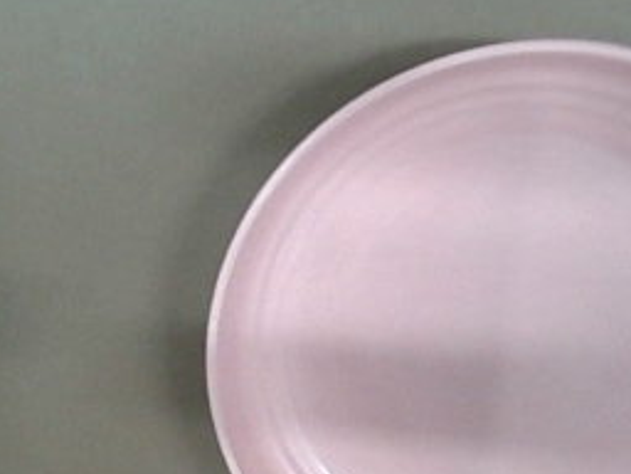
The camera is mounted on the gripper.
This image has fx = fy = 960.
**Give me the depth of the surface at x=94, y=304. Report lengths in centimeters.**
about 31.7 centimeters

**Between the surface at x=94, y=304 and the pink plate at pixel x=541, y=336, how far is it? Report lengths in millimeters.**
about 149 millimeters

